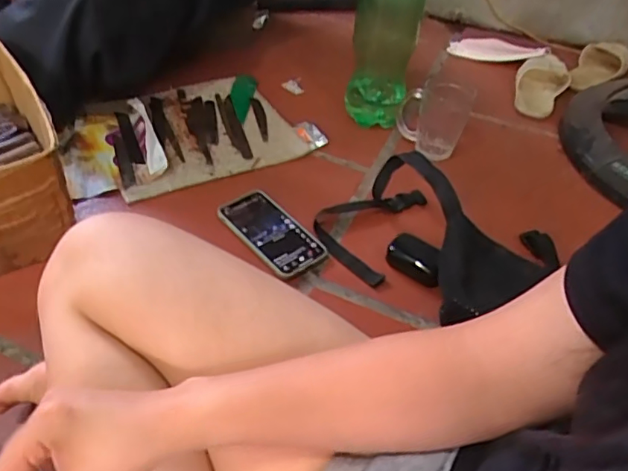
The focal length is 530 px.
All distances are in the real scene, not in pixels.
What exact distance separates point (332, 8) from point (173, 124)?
729mm

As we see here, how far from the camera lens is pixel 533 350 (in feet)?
1.090

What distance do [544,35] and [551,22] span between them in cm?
3.2

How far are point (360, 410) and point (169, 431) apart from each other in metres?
0.124

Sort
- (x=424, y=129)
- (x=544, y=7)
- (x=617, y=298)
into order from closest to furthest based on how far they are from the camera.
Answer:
(x=617, y=298) < (x=424, y=129) < (x=544, y=7)

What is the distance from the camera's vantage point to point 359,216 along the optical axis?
0.796m

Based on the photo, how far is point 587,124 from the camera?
999mm

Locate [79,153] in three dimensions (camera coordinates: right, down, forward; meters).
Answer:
(-0.374, -0.130, 0.826)

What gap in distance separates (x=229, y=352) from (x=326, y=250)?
347 mm

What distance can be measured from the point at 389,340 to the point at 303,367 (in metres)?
0.065

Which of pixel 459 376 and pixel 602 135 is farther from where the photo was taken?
pixel 602 135

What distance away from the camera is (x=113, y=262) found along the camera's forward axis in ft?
1.345

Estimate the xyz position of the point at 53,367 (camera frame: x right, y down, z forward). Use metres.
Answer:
(-0.198, 0.100, 0.393)

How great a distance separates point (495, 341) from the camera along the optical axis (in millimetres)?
350

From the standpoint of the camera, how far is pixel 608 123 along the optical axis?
1.007 meters

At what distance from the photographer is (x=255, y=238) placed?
2.369 ft

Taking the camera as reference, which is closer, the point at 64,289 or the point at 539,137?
the point at 64,289

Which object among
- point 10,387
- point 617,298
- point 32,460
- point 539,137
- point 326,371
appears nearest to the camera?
point 617,298

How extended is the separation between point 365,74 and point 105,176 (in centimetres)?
48.0

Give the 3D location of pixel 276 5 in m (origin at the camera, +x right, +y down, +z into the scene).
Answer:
(-0.101, -0.604, 1.401)

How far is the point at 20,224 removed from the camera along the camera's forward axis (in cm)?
62.2

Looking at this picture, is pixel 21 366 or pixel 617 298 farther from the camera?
pixel 21 366

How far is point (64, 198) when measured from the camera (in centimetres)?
63.3
